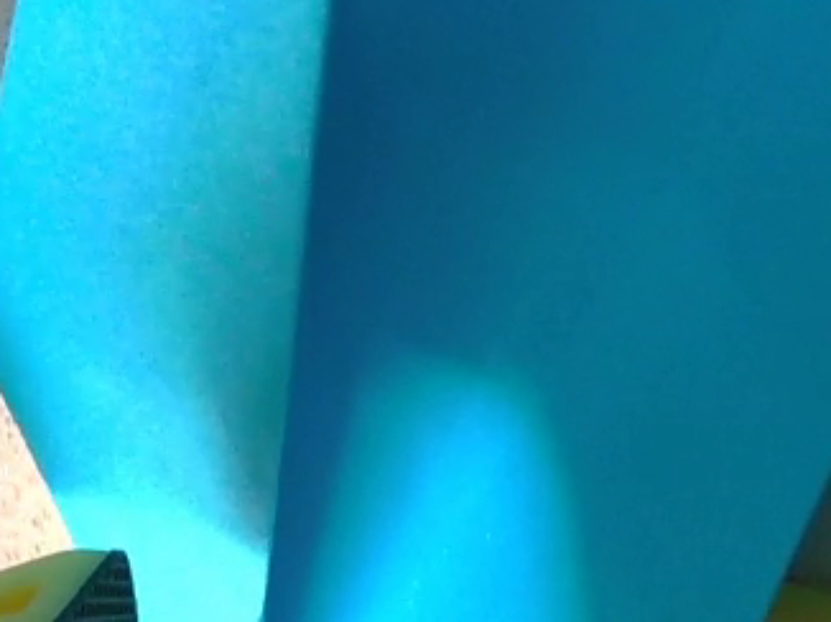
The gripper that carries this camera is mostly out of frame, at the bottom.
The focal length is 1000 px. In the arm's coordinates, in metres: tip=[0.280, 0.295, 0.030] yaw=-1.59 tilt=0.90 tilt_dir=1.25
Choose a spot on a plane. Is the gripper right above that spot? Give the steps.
Plane: pixel (633, 118)
Going straight down, the gripper lands at: (399, 585)
Gap right in the picture ≈ 0.017 m
Gap up in the picture ≈ 0.045 m
Picture right, in the arm's axes = (cos(yaw), sin(yaw)) = (cos(-1.59), sin(-1.59)) = (-0.019, -1.000)
Picture up, in the arm's axes = (-sin(yaw), cos(yaw)) = (1.000, -0.019)
Move = gap right × picture right + gap up × picture up = 0.017 × (-0.019, -1.000) + 0.045 × (1.000, -0.019) = (0.045, -0.018) m
Target = tip + move = (0.280, 0.295) + (0.045, -0.018) = (0.325, 0.277) m
Distance to move = √(0.045² + (-0.018)²) = 0.048 m
Lined up (within 0.02 m)? 0.048 ≥ 0.02, so no
